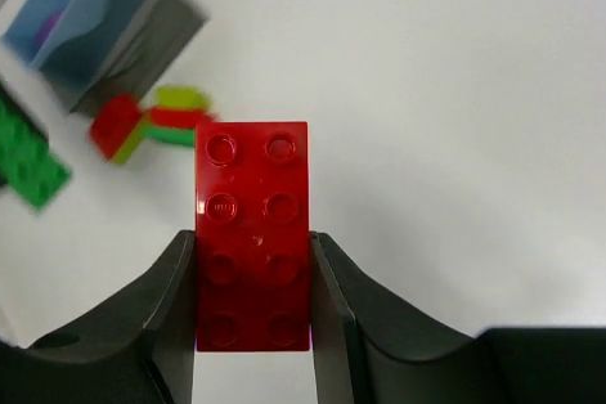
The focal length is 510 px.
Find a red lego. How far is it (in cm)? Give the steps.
Location: (250, 164)
Opposite edges: (252, 122), (252, 350)
Span in the image = 350 - 122 = 228 px
Actual span: about 6.3 cm
Distance = focal length * actual span / span in the image = 510 * 6.3 / 228 = 14.1 cm
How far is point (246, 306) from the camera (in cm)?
13.9
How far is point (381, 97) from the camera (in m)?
0.40
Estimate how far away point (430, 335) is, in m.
0.07
